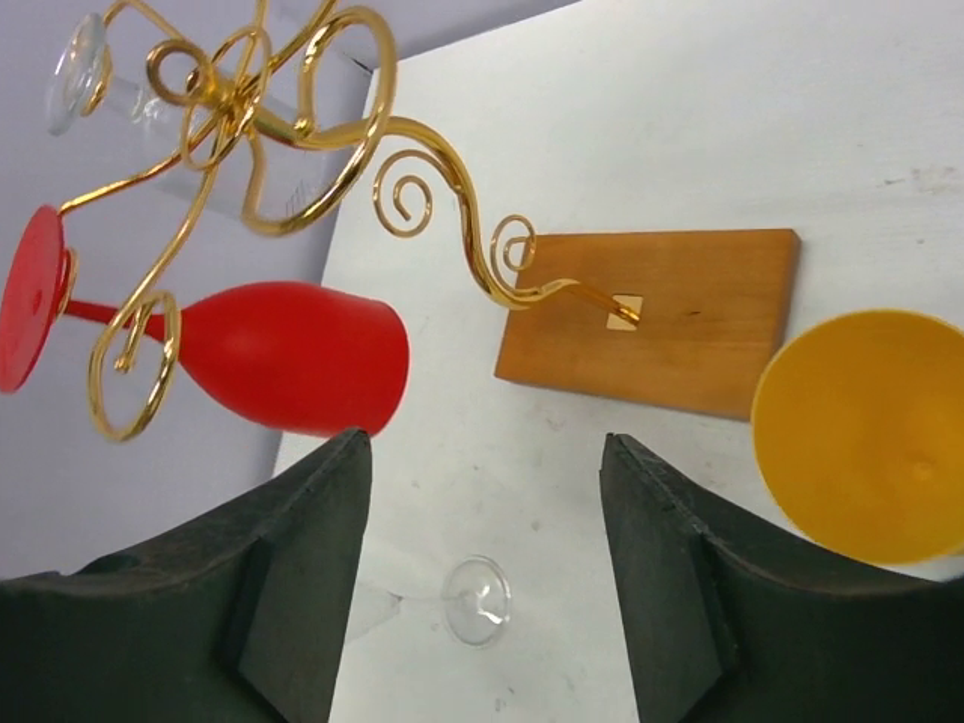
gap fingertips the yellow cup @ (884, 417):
0.190 m
